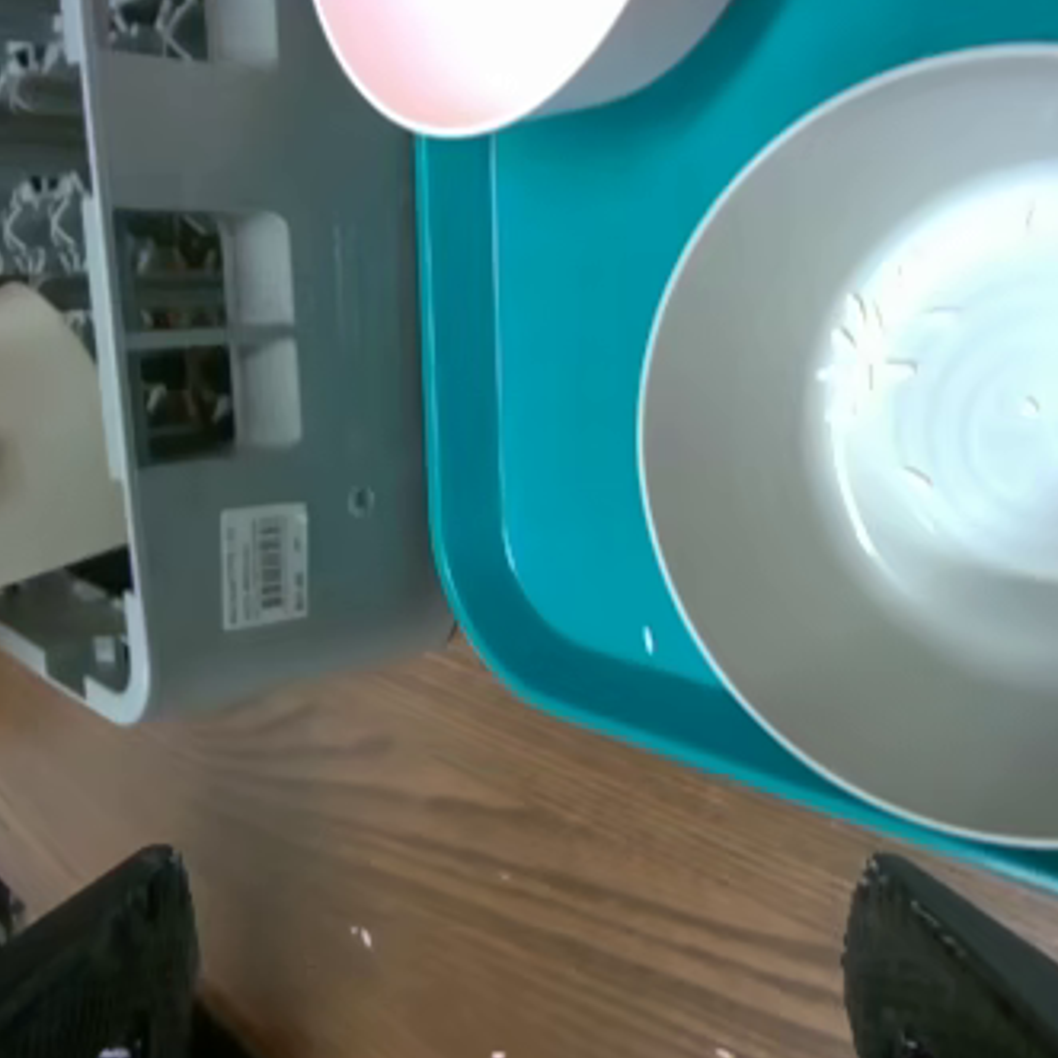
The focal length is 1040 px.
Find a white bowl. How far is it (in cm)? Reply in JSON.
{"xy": [1053, 417], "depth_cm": 18.9}
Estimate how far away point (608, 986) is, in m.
0.31
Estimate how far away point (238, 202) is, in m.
0.26
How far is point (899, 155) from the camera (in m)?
0.18
